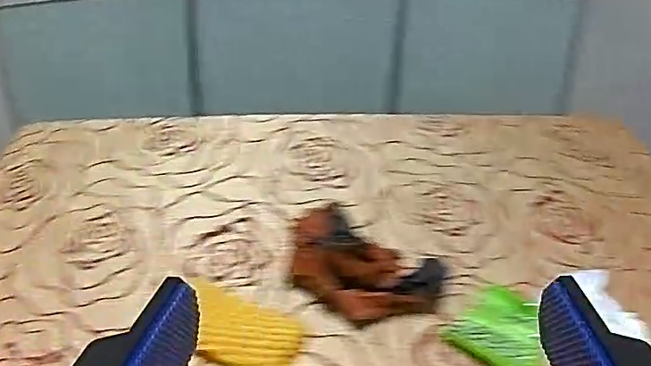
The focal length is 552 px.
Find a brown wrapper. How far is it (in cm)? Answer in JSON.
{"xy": [361, 273], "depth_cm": 30.0}
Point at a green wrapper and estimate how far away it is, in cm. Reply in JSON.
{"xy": [496, 335], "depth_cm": 28.0}
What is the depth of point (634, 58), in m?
0.89
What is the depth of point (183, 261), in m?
0.35
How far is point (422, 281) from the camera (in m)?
0.32
